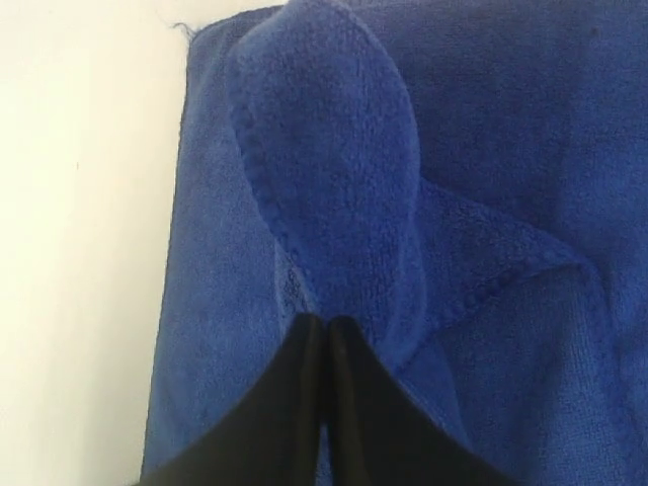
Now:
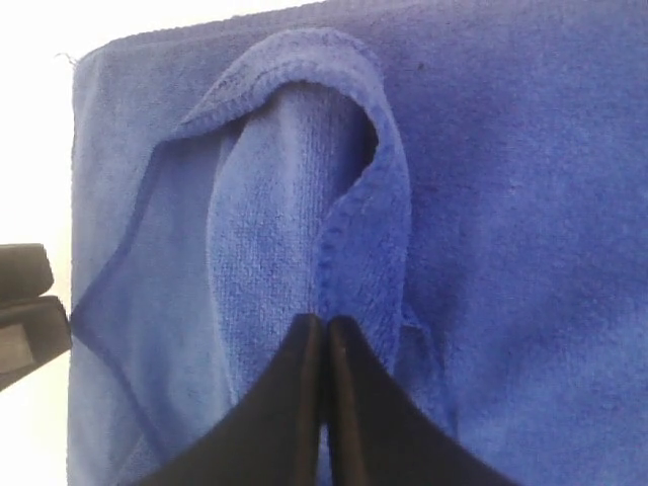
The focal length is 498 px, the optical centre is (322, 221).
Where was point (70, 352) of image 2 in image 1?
[161, 312]
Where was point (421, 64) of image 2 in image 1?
[594, 29]
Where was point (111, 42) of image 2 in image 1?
[241, 14]
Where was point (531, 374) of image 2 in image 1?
out of view
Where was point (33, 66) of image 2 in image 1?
[142, 37]
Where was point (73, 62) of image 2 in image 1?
[190, 33]
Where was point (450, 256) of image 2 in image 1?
[617, 201]
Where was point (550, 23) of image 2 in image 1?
out of view
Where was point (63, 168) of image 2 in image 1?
[168, 134]
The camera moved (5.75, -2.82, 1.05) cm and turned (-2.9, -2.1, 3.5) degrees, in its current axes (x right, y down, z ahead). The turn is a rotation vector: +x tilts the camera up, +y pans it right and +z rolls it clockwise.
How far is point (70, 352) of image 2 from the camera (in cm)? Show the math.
In image 1: (161, 312)
Lens distortion: small
Without the rotation = (161, 312) rotated by (2.9, 2.1, -3.5) degrees = (187, 294)
Parallax in x = 187 - 70 = 117 px
Pixels from centre = 187 - 322 = -135 px
Depth = (focal length * move right - pixels from centre * move ahead) / parallax = (498 * 5.75 - (-135) * 1.05) / 117 = (2863.5 - (-141.75)) / 117 = 3005.25 / 117 = 25.7 cm
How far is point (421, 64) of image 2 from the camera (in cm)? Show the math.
In image 1: (594, 29)
Lens distortion: small
Without the rotation = (594, 29) rotated by (2.9, 2.1, -3.5) degrees = (611, -23)
Parallax in x = 611 - 421 = 190 px
Pixels from centre = 611 - 322 = 289 px
Depth = (focal length * move right - pixels from centre * move ahead) / parallax = (498 * 5.75 - 289 * 1.05) / 190 = (2863.5 - 303.45) / 190 = 2560.05 / 190 = 13.5 cm
